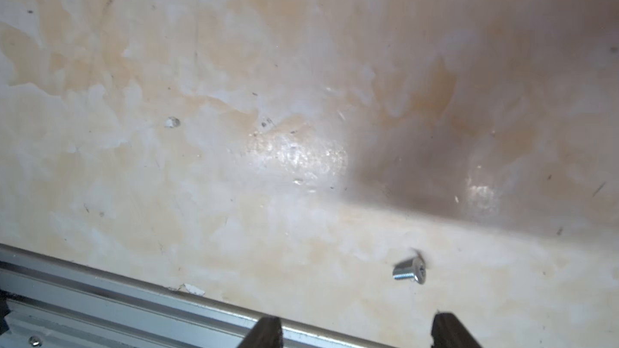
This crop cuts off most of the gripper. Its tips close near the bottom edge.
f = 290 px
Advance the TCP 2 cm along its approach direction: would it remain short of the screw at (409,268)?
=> yes
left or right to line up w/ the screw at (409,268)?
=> Right, judging by the image.
